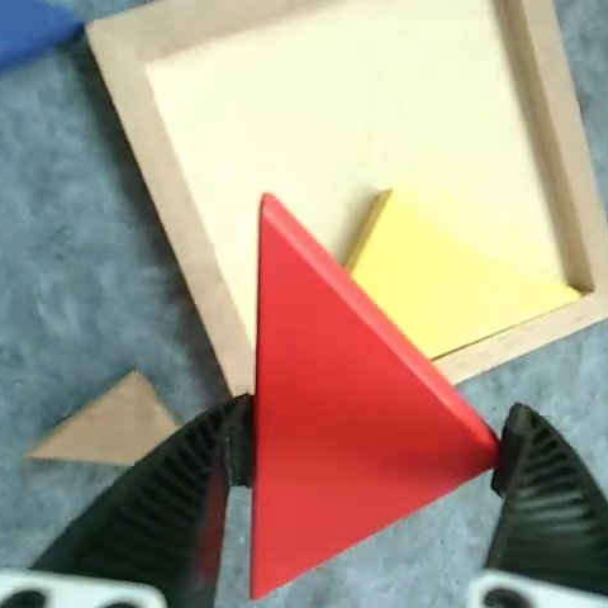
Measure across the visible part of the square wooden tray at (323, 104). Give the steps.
True size: about 12.1 cm
Opposite edges: (165, 227), (582, 123)
Size in the image = sqrt((582 - 165)^2 + (227 - 123)^2) = 430 px
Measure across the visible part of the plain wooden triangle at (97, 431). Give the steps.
True size: about 1.8 cm
Opposite edges: (81, 410), (121, 464)
Size in the image = sqrt((121 - 81)^2 + (464 - 410)^2) = 67 px
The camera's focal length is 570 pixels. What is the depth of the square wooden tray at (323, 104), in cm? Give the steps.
Distance from the camera = focal length * true size / size in the image = 570 * 12.1 / 430 = 16.0 cm
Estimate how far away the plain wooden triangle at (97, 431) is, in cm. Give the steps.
Distance from the camera = focal length * true size / size in the image = 570 * 1.8 / 67 = 15.3 cm
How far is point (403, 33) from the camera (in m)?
0.159
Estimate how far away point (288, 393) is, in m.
0.105
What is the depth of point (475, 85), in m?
0.165
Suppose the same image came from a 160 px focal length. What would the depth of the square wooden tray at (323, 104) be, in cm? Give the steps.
Distance from the camera = focal length * true size / size in the image = 160 * 12.1 / 430 = 4.5 cm
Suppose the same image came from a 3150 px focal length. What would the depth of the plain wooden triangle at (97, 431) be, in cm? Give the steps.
Distance from the camera = focal length * true size / size in the image = 3150 * 1.8 / 67 = 84.6 cm
